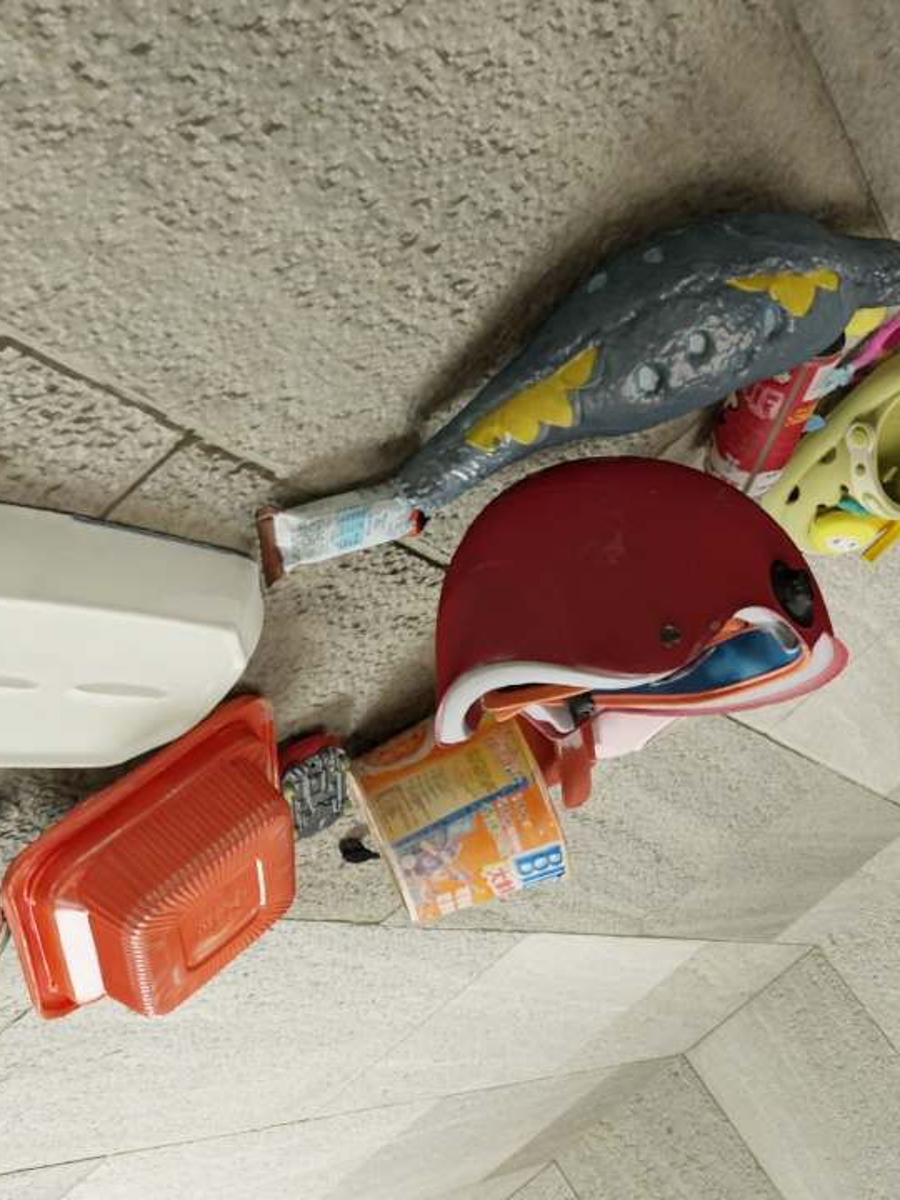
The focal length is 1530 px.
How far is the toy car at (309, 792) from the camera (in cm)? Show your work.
Endpoints: (313, 734), (312, 836)
True size ≈ 6.8 cm
Size in the image = √((313 − 312)² + (836 − 734)²) = 102 px
Distance from the camera = focal length × true size / size in the image = 1530 × 6.8 / 102 = 102.0 cm
